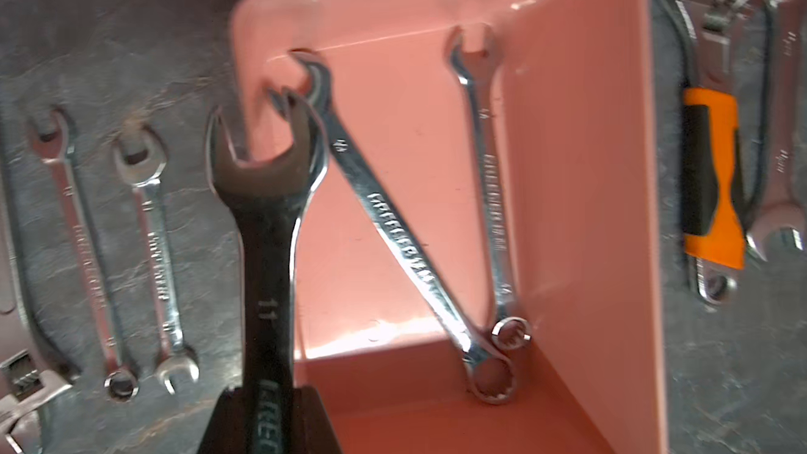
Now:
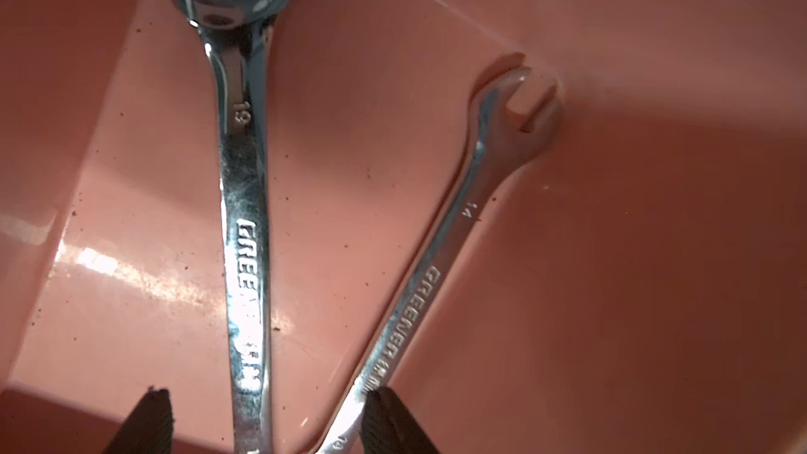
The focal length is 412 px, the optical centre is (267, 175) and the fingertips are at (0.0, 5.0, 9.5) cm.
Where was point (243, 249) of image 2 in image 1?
[380, 209]
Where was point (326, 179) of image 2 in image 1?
[399, 149]
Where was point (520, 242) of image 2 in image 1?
[526, 110]
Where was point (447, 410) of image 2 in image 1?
[549, 224]
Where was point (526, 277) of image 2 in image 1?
[538, 124]
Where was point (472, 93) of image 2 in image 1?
[444, 59]
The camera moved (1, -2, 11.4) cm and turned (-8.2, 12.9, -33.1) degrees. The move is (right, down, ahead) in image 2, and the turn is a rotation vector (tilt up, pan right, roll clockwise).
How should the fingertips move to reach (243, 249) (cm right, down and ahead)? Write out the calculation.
In image 1: (380, 209)
Lens distortion: small
Without the rotation = (380, 209) rotated by (8.2, -12.9, 33.1) degrees = (270, 181)
Shift in y = 181 - 249 = -68 px
Pixels from centre = 181 - 175 = 6 px
Depth = (focal length · move down - pixels from centre · move ahead) / shift = (412 · (-2) - 6 · 11.4) / (-68) = (-824 - 68.4) / (-68) = -892.4 / (-68) = 13.1 cm
Right of the camera ≈ -0.8 cm
Down from the camera ≈ 2.2 cm
Offset = (right, down, depth) - fingertips = (-0.8, 2.2, 13.1) - (0.0, 5.0, 9.5) = (-0.8, -2.8, 3.6) cm
Between the fingers? no
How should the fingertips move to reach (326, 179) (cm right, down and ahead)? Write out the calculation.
In image 1: (399, 149)
Lens distortion: small
Without the rotation = (399, 149) rotated by (8.2, -12.9, 33.1) degrees = (317, 143)
Shift in y = 143 - 179 = -36 px
Pixels from centre = 143 - 175 = -32 px
Depth = (focal length · move down - pixels from centre · move ahead) / shift = (412 · (-2) - (-32) · 11.4) / (-36) = (-824 - (-364.8)) / (-36) = -459.2 / (-36) = 12.8 cm
Right of the camera = (x - centre x) · depth / focal length = (326 - 267) · 12.8 / 412 = 1.8 cm
Down from the camera = (y - centre y) · depth / focal length = (179 - 175) · 12.8 / 412 = 0.1 cm
Offset = (right, down, depth) - fingertips = (1.8, 0.1, 12.8) - (0.0, 5.0, 9.5) = (1.8, -4.9, 3.3) cm
Between the fingers? no
